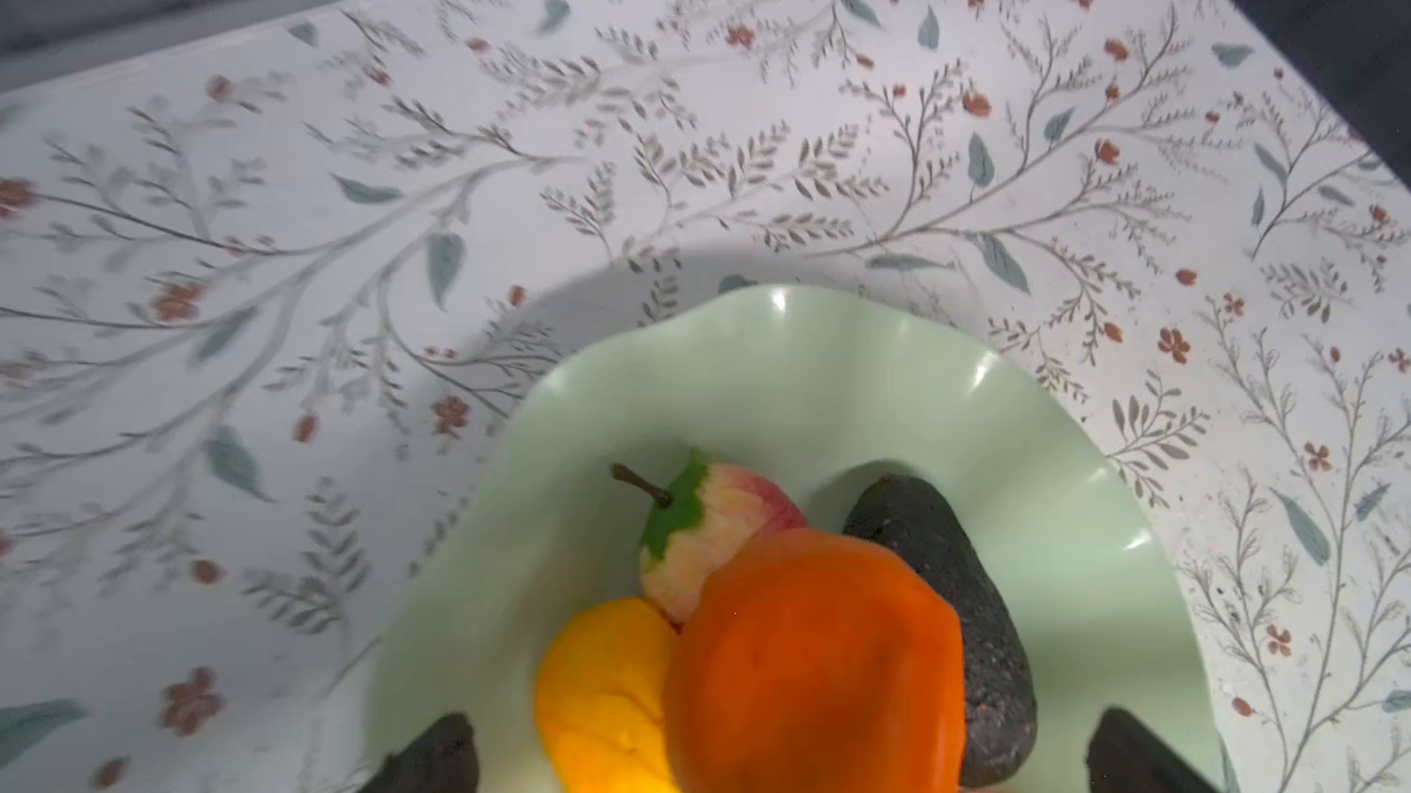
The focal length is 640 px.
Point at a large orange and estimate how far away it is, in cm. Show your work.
Position in the image: (814, 681)
Edges: (666, 684), (963, 728)
Size in the image = √((963 − 666)² + (728 − 684)²) = 300 px
Physical size ≈ 6.3 cm
Distance from the camera = focal length × physical size ÷ size in the image = 640 × 6.3 ÷ 300 = 13.4 cm
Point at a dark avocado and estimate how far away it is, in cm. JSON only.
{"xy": [903, 516], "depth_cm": 21.3}
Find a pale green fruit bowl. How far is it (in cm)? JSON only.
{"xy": [808, 382], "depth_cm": 21.6}
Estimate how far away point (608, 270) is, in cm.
26.8
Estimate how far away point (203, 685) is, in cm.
19.6
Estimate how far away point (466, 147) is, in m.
0.276
